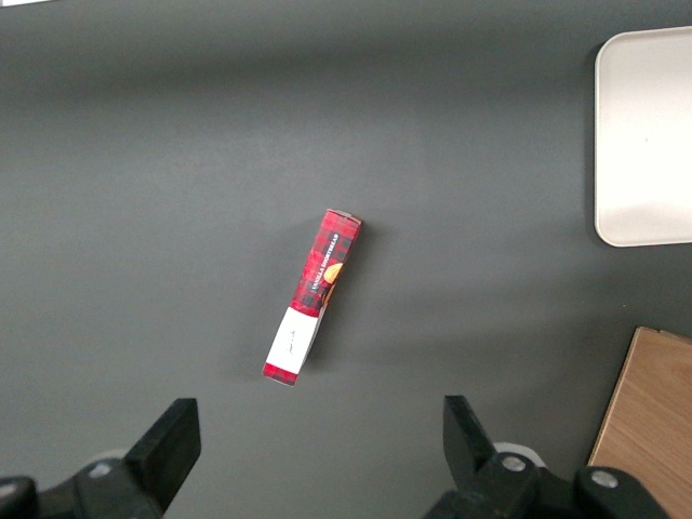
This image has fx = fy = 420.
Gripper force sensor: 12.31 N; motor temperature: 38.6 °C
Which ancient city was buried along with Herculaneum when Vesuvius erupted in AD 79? Pompeii
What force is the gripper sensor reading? 12.31 N
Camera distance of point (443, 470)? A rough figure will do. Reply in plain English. Measured from the camera, point (443, 470) is 61 cm away.
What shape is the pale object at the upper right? It looks like a rectangle with rounded corners, partly cut off by the edge of the photo.
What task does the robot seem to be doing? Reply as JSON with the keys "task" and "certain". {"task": "possibly getting ready to pick up the small packet in the middle", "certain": false}
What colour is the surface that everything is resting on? Dark grey
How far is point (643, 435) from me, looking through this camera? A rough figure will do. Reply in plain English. The distance between the lens and point (643, 435) is 51 cm.
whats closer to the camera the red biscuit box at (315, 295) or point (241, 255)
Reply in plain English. Comparing how far the red biscuit box at (315, 295) and point (241, 255) are from the camera, the nearer is the red biscuit box at (315, 295).
